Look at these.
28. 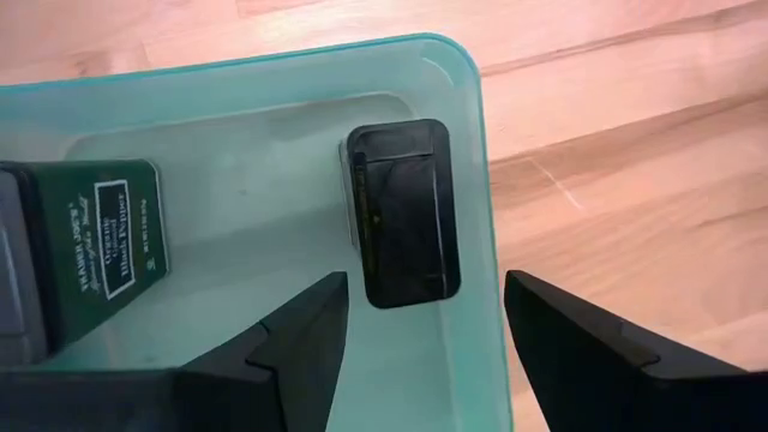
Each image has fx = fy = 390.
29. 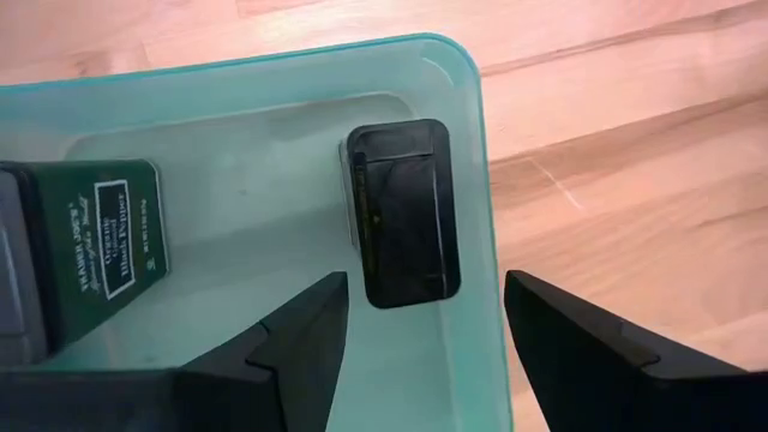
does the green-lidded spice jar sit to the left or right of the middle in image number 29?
left
